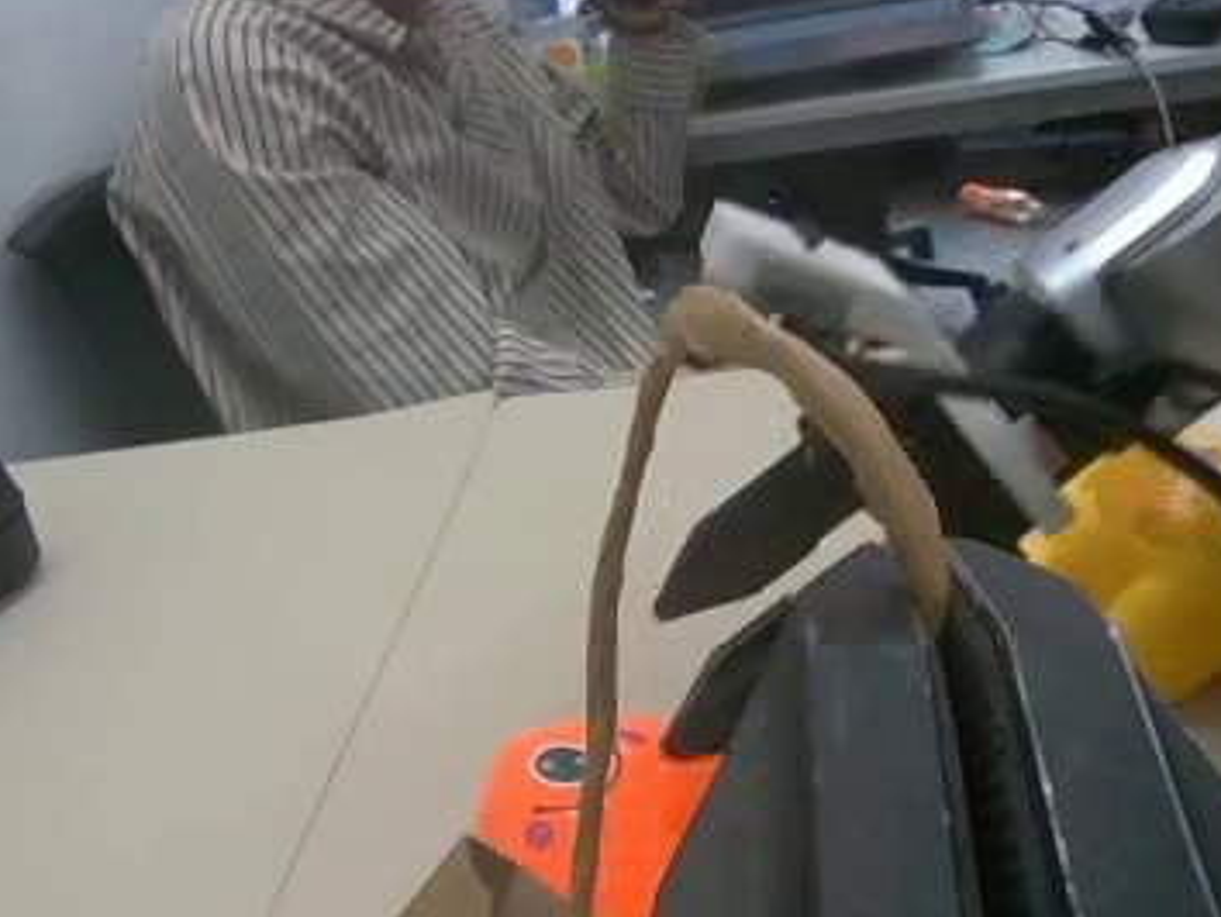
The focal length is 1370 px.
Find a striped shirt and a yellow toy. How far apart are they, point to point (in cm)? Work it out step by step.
Striped shirt: at (374, 205), depth ≈ 89.3 cm
Yellow toy: at (1202, 598), depth ≈ 41.3 cm
Difference in the image plane ≈ 44.6 cm
Depth difference = 89.3 - 41.3 = 48.0 cm
Distance = sqrt(difference in the image plane^2 + depth difference^2) = sqrt(44.6^2 + 48.0^2) = 65.5 cm
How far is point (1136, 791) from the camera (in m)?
0.067
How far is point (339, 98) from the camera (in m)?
0.889
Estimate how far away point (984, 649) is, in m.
0.078
